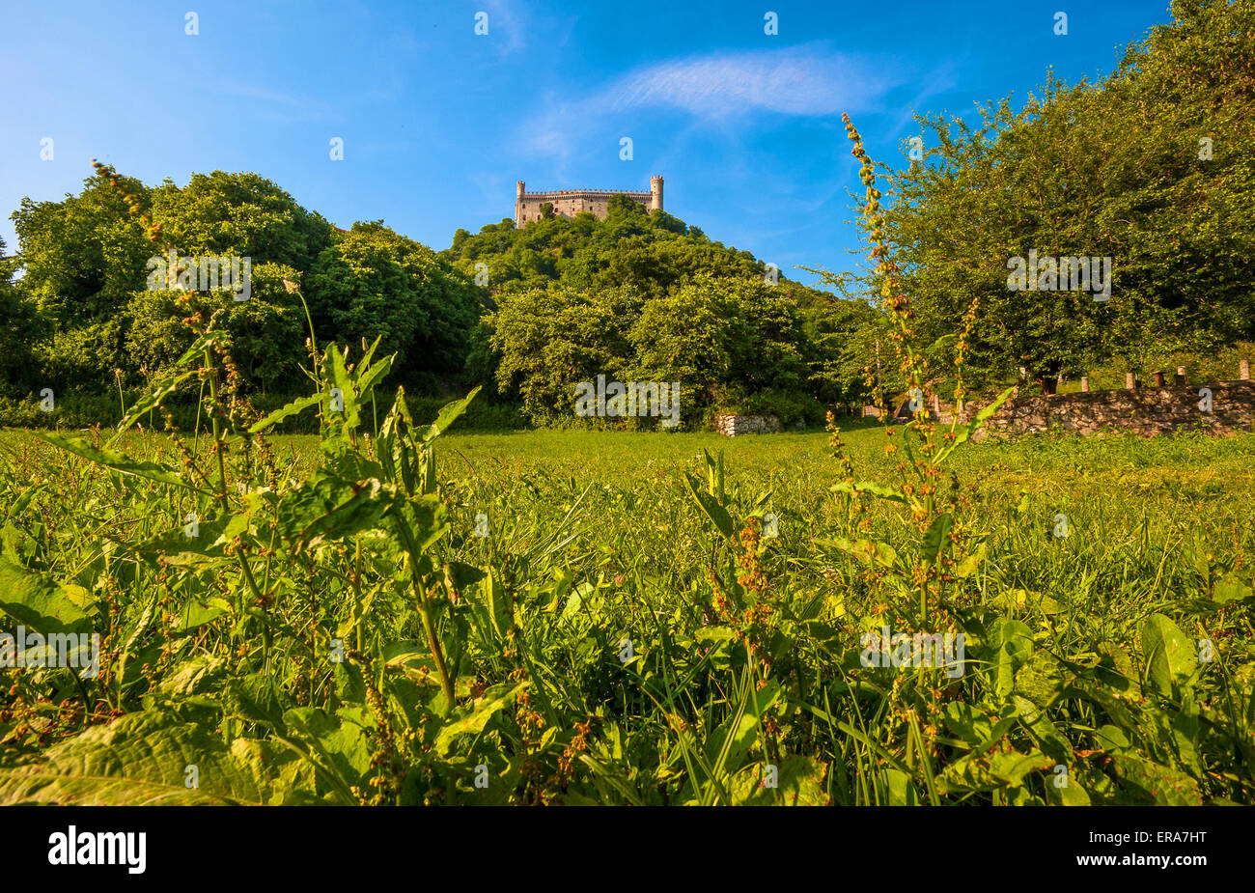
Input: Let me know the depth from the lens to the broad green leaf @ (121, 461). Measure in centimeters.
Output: 60 cm.
